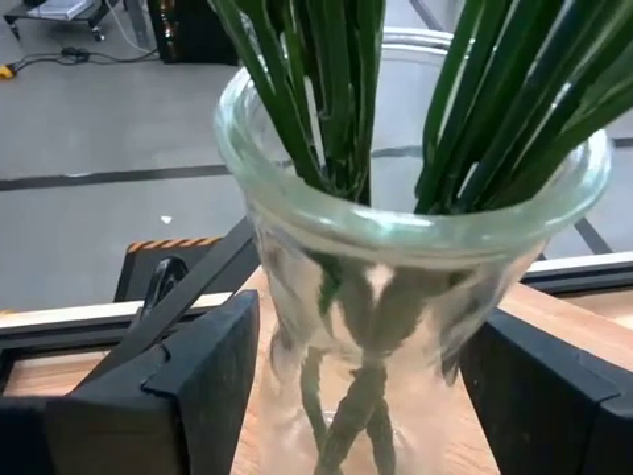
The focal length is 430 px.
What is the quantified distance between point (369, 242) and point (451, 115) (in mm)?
25

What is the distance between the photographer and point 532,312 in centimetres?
19.2

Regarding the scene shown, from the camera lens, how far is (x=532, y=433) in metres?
0.08

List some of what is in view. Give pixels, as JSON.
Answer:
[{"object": "glass vase", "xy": [406, 276]}]

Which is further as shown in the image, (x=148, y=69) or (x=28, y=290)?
(x=148, y=69)

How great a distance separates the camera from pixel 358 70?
0.07 metres

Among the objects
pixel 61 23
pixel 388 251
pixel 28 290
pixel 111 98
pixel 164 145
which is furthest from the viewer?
pixel 61 23

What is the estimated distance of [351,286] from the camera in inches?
2.70

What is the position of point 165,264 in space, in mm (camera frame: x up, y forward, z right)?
(-22, 355, -125)

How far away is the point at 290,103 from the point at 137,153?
6.681 feet

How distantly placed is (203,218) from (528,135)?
164.8cm

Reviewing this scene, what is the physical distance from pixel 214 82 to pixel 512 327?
8.285 feet

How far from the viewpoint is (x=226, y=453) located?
0.270 feet

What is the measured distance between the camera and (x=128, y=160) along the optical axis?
1.88m

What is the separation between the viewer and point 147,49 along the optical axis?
2584mm

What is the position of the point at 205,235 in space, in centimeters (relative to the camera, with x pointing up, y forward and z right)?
(0.7, 158.2, -41.0)

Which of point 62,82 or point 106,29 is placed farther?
point 106,29

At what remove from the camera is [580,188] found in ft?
0.21
